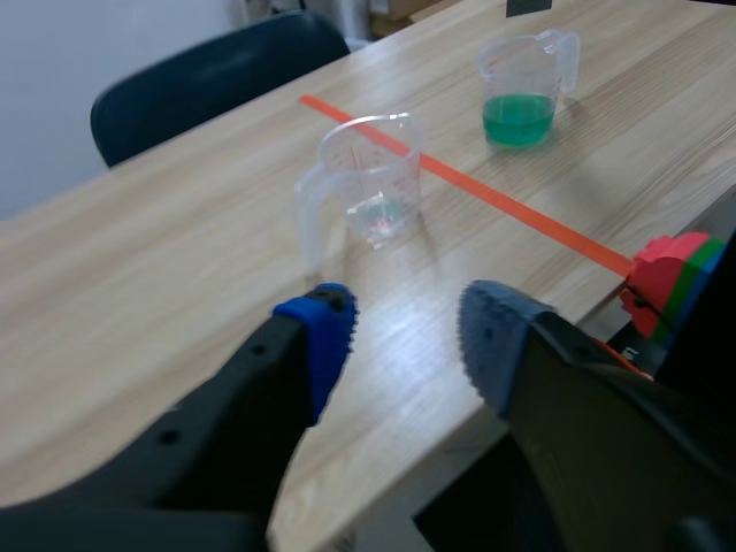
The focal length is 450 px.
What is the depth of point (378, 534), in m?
0.917
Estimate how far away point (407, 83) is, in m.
0.654
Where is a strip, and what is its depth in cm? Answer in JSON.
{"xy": [564, 235], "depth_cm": 39.7}
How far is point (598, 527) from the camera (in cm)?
8.5
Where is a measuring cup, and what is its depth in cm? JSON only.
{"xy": [530, 81], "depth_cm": 44.8}
